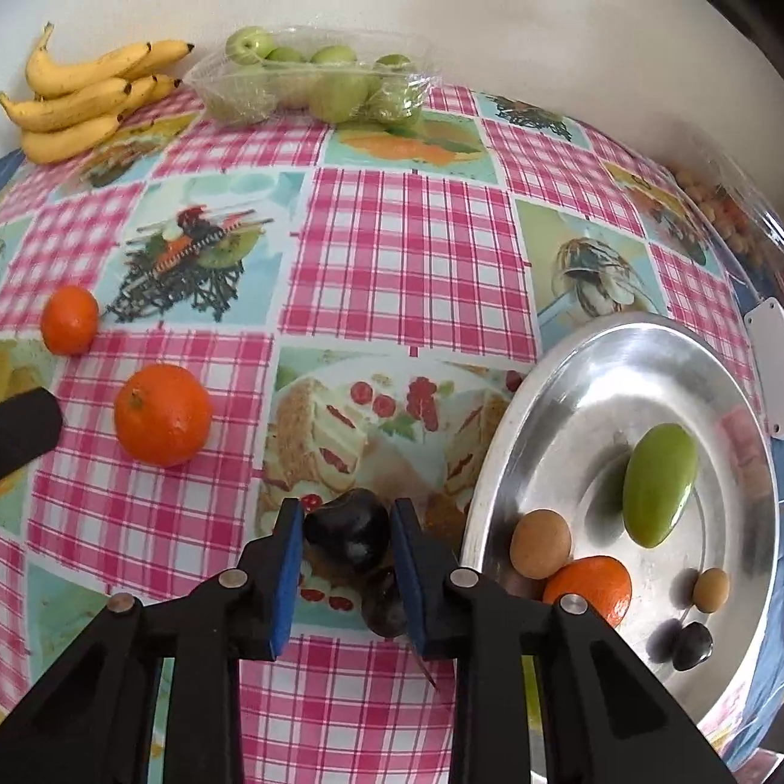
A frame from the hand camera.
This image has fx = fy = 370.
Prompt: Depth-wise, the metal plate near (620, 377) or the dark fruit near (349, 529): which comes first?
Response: dark fruit

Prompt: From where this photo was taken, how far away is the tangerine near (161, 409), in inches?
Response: 4.7

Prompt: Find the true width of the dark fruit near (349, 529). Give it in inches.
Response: 1.1

